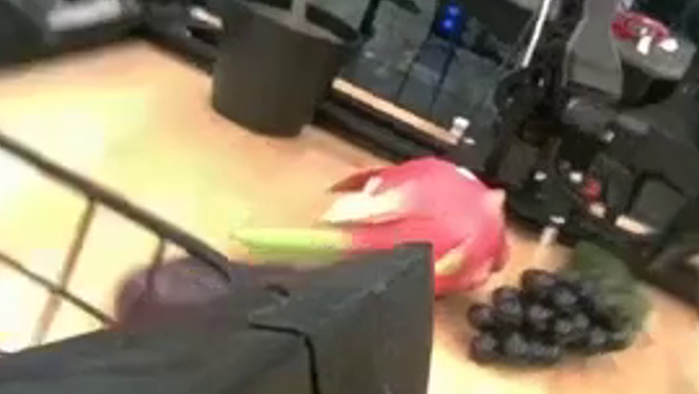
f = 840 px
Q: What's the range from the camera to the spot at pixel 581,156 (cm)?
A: 67.7 centimetres.
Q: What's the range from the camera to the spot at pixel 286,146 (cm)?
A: 82.0 centimetres.
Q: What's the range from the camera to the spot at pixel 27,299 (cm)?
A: 46.5 centimetres.
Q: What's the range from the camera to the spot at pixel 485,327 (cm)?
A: 57.2 centimetres.
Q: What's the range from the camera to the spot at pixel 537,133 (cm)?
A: 73.0 centimetres.
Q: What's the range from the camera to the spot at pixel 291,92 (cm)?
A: 78.9 centimetres.
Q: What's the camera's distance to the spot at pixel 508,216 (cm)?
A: 81.1 centimetres.
